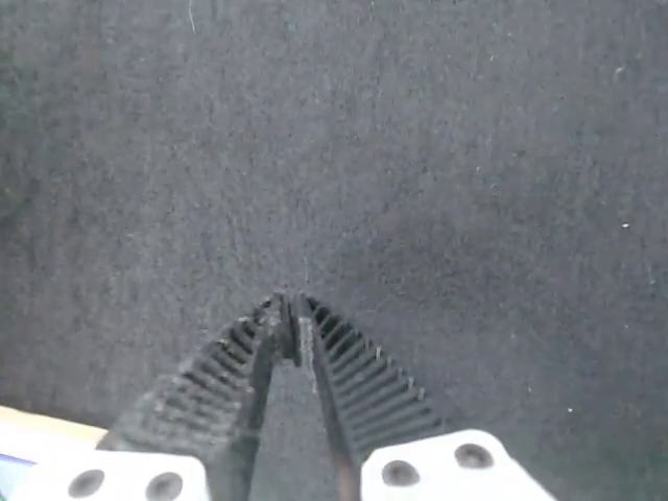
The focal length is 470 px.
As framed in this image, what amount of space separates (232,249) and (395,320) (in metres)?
0.058

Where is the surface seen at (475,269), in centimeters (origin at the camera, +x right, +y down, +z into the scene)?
(4.8, 0.9, 15.3)

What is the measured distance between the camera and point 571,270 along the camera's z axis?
15.3 centimetres

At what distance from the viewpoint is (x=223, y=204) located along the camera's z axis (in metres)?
0.151

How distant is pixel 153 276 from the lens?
0.503 ft

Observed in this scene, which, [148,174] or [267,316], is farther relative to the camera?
[148,174]

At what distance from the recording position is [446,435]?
8.1 centimetres

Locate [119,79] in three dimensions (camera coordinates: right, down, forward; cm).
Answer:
(-6.4, -5.0, 14.7)

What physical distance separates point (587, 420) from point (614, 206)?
71 millimetres

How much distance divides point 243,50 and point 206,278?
7.2 cm

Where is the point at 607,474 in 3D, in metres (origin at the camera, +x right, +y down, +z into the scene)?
(0.095, 0.079, 0.161)

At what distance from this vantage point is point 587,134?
14.9 cm

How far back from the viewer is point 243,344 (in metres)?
0.104

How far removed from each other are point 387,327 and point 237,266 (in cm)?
5.3

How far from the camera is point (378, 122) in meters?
0.148

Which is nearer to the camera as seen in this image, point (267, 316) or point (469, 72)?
point (267, 316)

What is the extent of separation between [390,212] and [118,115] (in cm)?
9.0

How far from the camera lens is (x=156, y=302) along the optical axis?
0.154 meters

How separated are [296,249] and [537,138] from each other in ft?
0.273

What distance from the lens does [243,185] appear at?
0.150 meters

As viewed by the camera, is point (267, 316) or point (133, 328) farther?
point (133, 328)
